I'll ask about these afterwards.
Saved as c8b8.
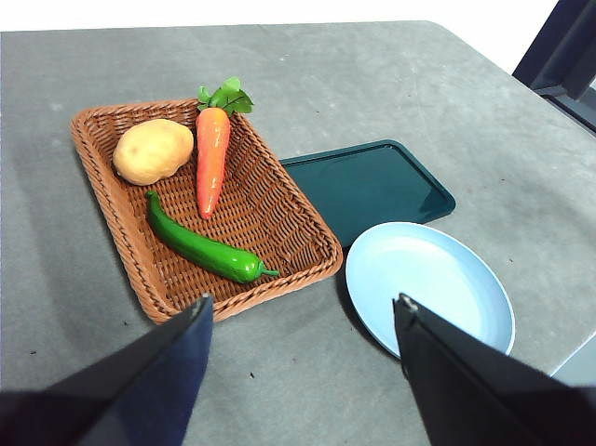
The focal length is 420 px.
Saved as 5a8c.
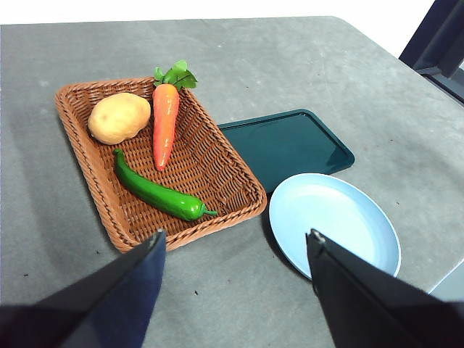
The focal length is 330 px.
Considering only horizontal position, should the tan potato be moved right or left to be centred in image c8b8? Right
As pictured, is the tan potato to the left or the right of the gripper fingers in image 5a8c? Left
